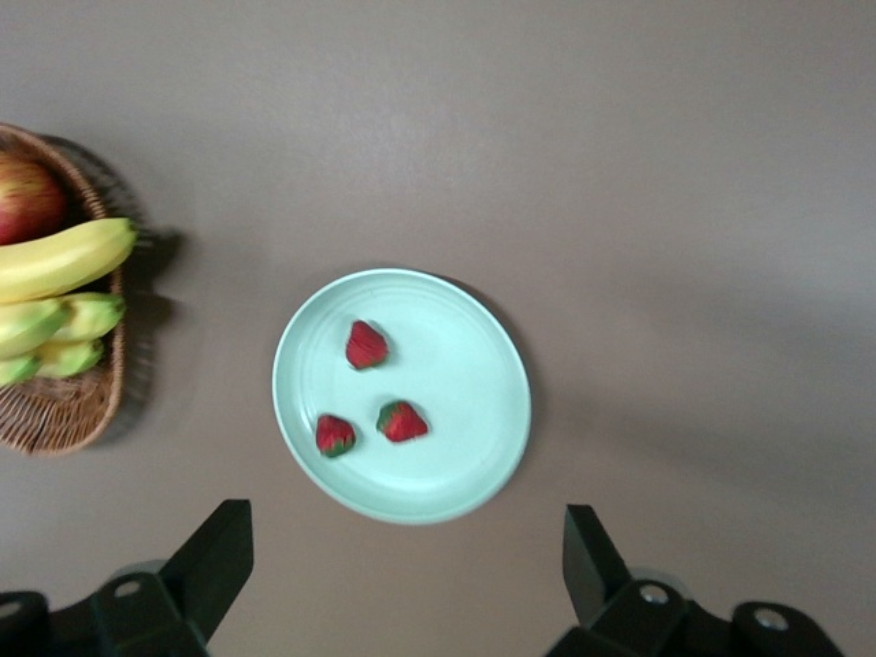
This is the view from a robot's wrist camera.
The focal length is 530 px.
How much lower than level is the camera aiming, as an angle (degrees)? 72
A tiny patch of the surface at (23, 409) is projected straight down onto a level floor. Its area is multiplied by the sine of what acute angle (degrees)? 59
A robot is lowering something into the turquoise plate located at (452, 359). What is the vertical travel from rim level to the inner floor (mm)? 20
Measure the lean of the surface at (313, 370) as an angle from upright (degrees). 71
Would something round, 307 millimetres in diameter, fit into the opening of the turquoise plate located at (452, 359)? no
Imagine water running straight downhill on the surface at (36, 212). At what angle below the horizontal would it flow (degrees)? 87
